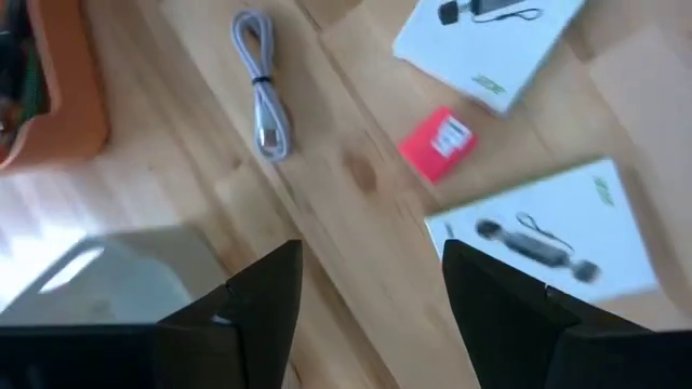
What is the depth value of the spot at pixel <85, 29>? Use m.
I'd say 0.290 m.
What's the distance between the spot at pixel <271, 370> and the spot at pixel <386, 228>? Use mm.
Straight line: 188 mm.
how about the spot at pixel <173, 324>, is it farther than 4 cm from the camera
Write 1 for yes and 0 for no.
1
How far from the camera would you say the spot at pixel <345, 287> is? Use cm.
The camera is 27.1 cm from the spot at pixel <345, 287>.
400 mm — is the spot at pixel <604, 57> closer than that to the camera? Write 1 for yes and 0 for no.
1
